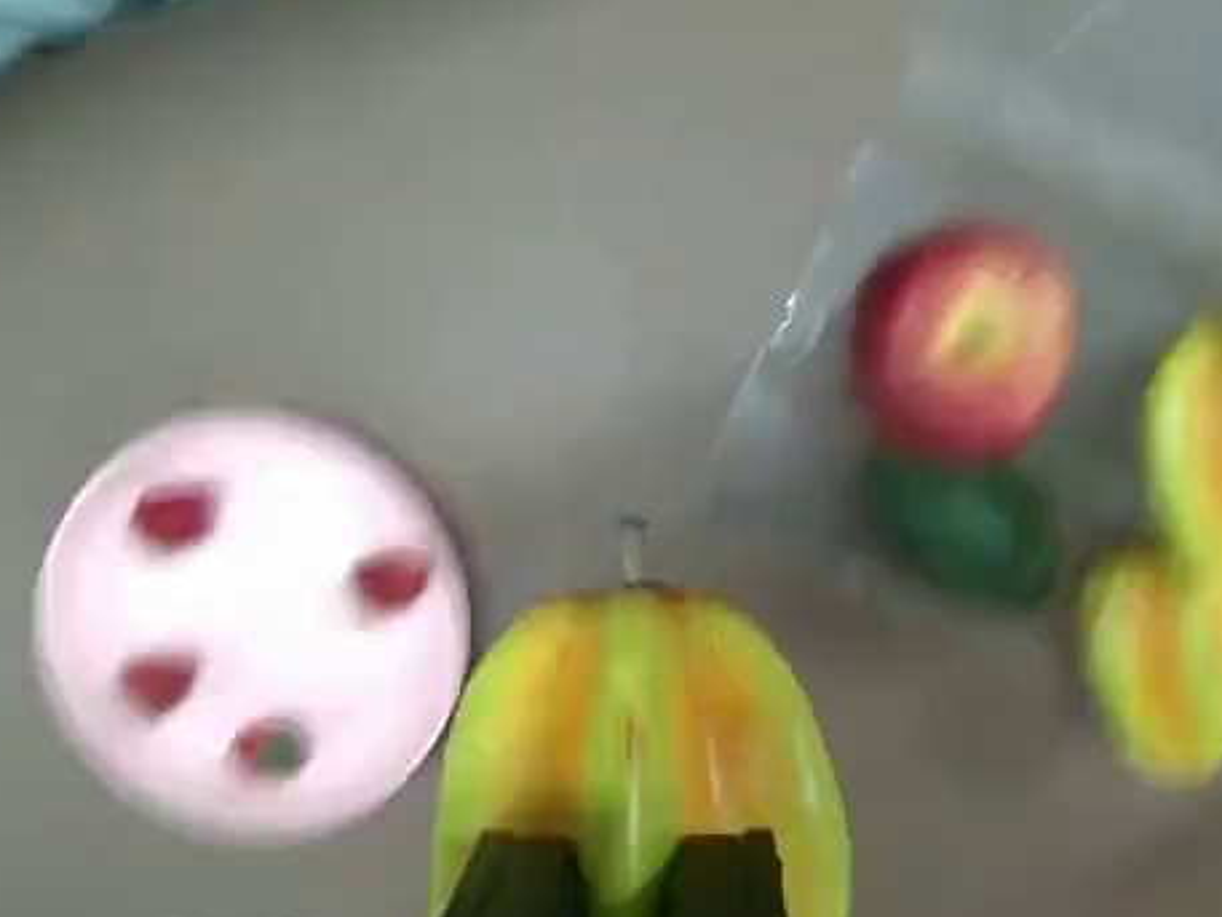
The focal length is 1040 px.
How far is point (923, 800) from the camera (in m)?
0.524
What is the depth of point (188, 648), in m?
0.499
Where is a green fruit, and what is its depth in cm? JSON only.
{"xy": [980, 530], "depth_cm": 41.4}
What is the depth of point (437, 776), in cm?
51.9
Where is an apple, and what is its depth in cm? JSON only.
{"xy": [966, 311], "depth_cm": 32.4}
